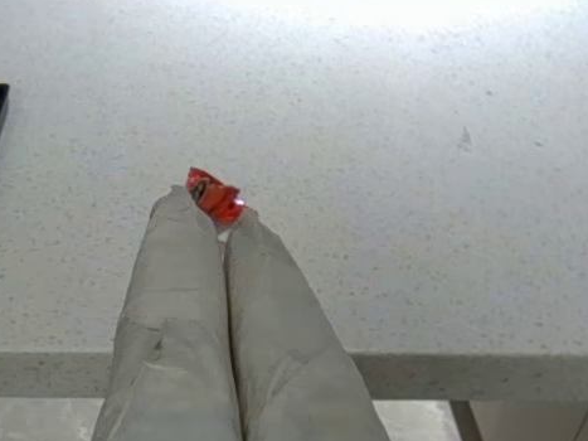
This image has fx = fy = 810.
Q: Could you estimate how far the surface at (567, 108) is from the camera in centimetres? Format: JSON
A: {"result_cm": 73.2}
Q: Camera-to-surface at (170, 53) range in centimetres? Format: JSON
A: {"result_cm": 75.6}
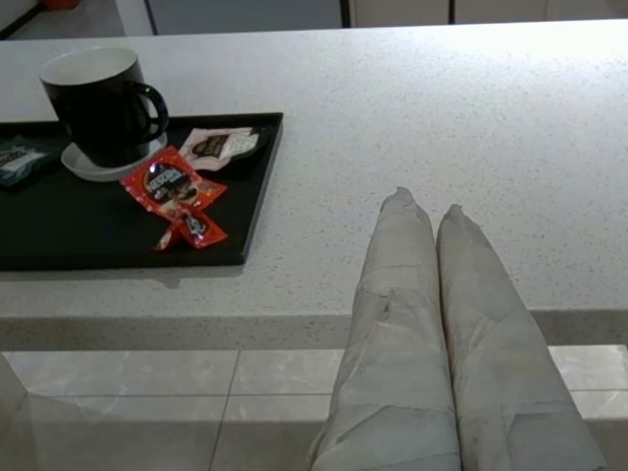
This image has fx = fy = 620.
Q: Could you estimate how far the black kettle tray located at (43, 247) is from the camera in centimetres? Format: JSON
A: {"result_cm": 55.6}
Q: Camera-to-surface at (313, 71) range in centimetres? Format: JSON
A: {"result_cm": 81.1}
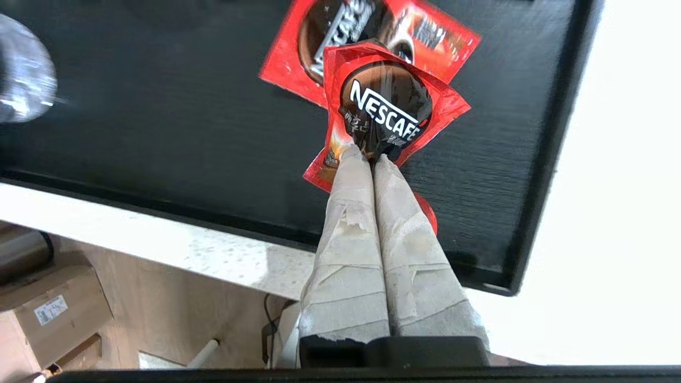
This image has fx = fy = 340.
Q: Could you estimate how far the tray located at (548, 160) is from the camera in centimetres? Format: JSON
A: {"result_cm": 15.3}
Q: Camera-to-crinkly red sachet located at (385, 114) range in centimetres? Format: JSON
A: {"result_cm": 13.5}
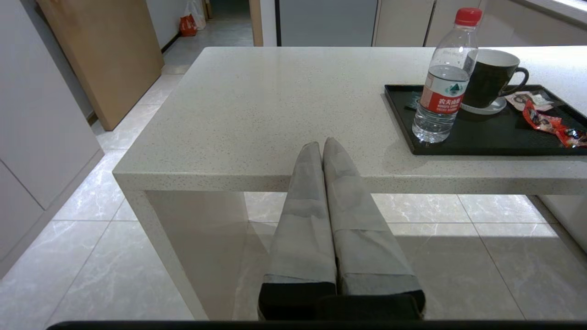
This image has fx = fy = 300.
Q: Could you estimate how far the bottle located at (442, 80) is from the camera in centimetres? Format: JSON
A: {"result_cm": 46.9}
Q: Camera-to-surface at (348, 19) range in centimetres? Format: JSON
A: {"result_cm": 195.8}
